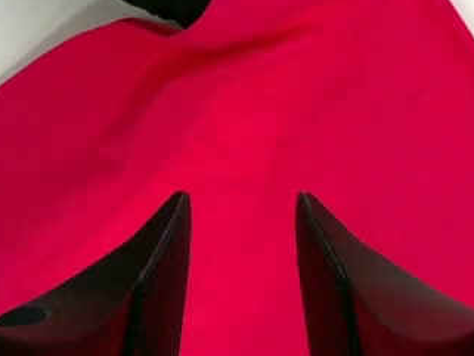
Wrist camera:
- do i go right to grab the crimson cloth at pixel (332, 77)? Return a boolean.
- True
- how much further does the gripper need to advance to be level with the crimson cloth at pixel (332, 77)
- 176 millimeters.
